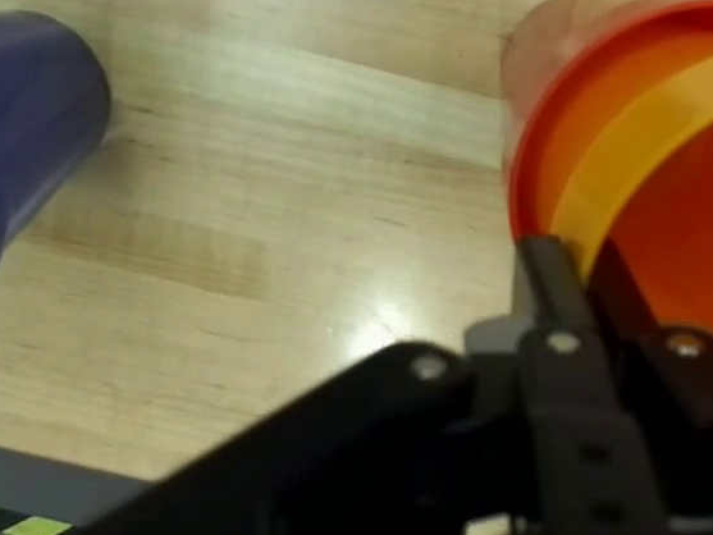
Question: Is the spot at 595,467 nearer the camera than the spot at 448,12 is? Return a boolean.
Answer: true

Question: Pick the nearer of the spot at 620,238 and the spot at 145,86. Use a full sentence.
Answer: When the spot at 620,238 and the spot at 145,86 are compared by distance to the camera, the closer is the spot at 620,238.

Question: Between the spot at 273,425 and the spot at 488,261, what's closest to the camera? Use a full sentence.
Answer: Measured from the camera, the closer of the spot at 273,425 and the spot at 488,261 is the spot at 273,425.

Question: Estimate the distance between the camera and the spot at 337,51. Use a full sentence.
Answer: The spot at 337,51 appears at a camera distance of 13.8 in.

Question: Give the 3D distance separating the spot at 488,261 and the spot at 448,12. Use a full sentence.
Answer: The spot at 488,261 and the spot at 448,12 sit about 4.0 in from each other.

